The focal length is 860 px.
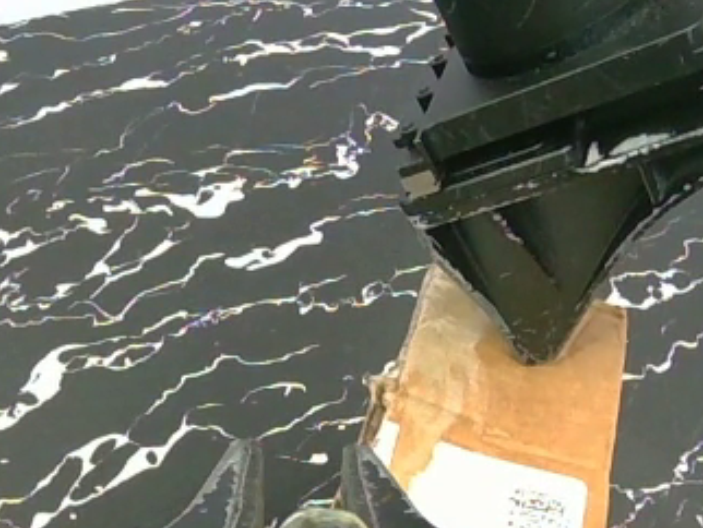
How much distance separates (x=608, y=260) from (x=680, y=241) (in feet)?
0.77

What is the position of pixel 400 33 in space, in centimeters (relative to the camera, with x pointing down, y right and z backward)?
(-15.6, 3.3, -60.6)

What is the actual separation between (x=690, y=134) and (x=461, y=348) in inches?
4.22

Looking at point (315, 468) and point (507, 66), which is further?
point (315, 468)

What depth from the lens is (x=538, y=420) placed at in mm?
265

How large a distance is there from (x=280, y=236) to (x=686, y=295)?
0.20 m

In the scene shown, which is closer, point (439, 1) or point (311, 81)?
point (439, 1)

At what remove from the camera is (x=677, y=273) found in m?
0.43

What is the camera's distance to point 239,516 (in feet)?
0.34

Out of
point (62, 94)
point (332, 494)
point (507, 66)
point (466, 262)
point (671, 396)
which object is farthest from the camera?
point (62, 94)

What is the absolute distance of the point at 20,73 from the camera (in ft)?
1.76

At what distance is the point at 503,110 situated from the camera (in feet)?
0.71

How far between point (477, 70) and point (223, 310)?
0.20 m

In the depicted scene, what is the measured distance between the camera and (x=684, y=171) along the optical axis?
0.22m

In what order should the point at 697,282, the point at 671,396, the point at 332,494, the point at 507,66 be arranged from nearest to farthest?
the point at 507,66
the point at 332,494
the point at 671,396
the point at 697,282

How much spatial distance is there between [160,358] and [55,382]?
4.5 cm

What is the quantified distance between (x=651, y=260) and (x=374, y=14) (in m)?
0.29

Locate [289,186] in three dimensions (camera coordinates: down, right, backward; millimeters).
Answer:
(-41, -34, -467)

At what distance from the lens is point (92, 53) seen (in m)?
0.56

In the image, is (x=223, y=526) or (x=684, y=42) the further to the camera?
(x=684, y=42)

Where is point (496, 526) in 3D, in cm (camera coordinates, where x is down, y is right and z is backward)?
(7.3, 4.0, -23.5)

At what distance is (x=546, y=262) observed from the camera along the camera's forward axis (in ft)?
0.83

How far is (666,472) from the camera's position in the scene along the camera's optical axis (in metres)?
0.34
